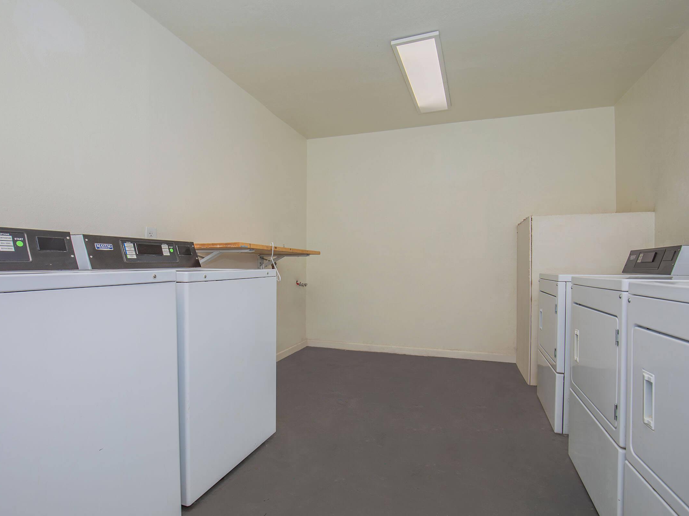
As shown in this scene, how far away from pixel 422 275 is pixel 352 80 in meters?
2.05

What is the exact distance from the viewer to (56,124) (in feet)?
5.70

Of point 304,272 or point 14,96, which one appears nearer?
point 14,96

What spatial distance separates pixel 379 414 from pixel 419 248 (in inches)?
80.1

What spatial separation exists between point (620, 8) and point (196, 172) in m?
2.71

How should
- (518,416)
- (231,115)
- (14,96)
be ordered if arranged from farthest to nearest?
(231,115) → (518,416) → (14,96)

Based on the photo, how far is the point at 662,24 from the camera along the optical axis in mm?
2259

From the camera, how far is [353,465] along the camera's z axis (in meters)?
1.86

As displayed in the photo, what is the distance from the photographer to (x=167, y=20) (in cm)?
225

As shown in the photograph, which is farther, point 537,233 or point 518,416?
point 537,233

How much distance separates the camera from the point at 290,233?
13.2 ft

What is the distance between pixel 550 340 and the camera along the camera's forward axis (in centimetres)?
237

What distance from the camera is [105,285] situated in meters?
1.19

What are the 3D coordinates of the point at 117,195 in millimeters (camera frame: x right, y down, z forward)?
(-1215, -332, 2018)

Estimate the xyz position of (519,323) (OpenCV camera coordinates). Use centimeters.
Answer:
(161, 60, 348)

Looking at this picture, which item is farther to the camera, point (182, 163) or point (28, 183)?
point (182, 163)

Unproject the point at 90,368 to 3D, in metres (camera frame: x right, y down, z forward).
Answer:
(-0.76, 0.33, 1.13)

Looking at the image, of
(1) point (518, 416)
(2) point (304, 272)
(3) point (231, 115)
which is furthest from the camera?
(2) point (304, 272)

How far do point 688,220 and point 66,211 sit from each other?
11.4 feet

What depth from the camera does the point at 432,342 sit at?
4000 mm

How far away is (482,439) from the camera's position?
2.13 metres

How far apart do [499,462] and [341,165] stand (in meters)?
3.32

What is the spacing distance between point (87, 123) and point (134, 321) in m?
1.21
